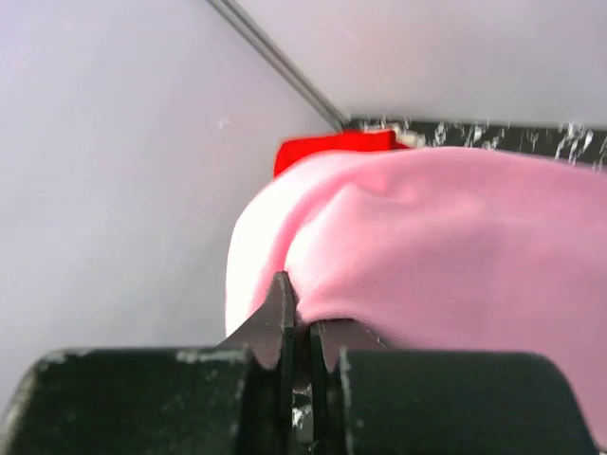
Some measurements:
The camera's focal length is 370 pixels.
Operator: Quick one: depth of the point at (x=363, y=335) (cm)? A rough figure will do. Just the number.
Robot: 8
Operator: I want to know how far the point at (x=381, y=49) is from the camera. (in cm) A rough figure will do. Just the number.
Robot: 65
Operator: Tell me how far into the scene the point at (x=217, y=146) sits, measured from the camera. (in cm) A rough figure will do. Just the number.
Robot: 79
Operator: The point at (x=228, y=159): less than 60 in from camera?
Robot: yes
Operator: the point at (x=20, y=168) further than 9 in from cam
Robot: yes
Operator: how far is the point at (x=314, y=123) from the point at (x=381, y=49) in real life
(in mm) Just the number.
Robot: 319
